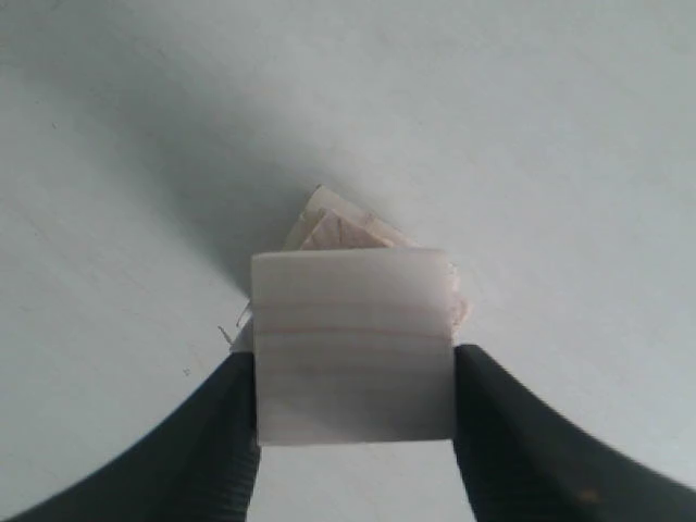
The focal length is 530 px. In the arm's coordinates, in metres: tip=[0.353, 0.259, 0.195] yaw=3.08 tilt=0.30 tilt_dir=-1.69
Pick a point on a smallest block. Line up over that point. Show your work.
Smallest block: at (352, 336)
Spot straight below the gripper: (353, 390)
Error right in the image ~ -0.001 m
Error up in the image ~ 0.014 m
Image right, in the arm's axes = (cos(yaw), sin(yaw)) = (cos(3.08), sin(3.08)) = (-0.998, 0.062)
Image up, in the arm's axes = (-sin(yaw), cos(yaw)) = (-0.062, -0.998)
Move = error right * image right + error up * image up = -0.001 * (-0.998, 0.062) + 0.014 * (-0.062, -0.998) = (0.000, -0.014) m
New position = tip + move = (0.353, 0.259) + (0.000, -0.014) = (0.353, 0.245) m
Length of the move = sqrt(0.000**2 + (-0.014)**2) = 0.014 m
Lined up before moving (within 0.02 m)? 0.014 < 0.02, so yes
